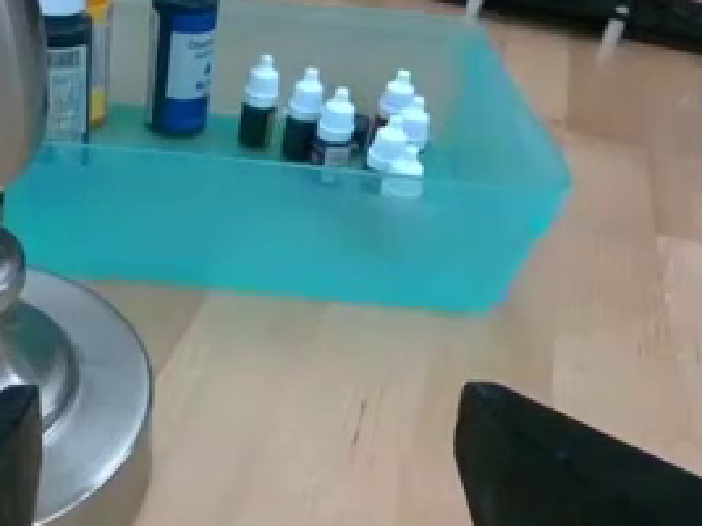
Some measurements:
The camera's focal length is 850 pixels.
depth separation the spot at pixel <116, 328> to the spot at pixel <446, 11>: 43.7 centimetres
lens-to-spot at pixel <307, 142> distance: 44.2 centimetres
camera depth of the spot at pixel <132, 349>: 27.6 centimetres
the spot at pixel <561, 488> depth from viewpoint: 9.3 centimetres
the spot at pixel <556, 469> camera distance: 9.4 centimetres
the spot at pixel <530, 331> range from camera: 38.2 centimetres
